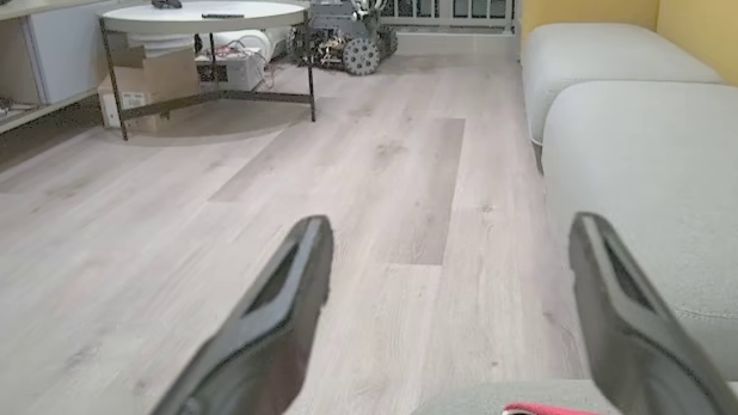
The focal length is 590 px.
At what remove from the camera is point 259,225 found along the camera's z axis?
1.69m

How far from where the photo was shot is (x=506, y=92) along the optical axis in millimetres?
2824

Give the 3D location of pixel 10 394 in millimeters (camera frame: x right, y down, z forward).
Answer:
(-614, 317, 1156)

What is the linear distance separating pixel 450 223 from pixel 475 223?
0.225 feet

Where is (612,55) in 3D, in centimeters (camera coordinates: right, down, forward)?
(81.1, -50.0, 187.5)

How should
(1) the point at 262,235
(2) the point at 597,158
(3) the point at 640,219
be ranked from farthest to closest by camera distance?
1. (1) the point at 262,235
2. (2) the point at 597,158
3. (3) the point at 640,219

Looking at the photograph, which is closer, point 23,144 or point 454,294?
point 454,294

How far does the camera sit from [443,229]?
160.2 centimetres

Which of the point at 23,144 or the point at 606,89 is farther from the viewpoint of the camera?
the point at 23,144

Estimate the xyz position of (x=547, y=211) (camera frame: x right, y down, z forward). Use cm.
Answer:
(51.2, 1.4, 167.5)

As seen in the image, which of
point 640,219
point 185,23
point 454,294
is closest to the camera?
point 640,219

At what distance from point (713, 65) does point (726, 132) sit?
0.86 meters

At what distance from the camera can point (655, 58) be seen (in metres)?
1.82

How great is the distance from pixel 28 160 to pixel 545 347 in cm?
192.3

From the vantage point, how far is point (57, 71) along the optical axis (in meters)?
2.24

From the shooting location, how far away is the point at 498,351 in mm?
1158

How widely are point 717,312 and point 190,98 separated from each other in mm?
2265

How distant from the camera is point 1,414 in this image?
1.11 metres

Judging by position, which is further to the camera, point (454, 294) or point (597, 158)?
point (454, 294)

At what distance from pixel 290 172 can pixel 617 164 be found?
47.97 inches

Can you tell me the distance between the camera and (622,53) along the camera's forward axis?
6.241 feet

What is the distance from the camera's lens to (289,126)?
2.49 m

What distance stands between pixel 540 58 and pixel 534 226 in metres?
0.77
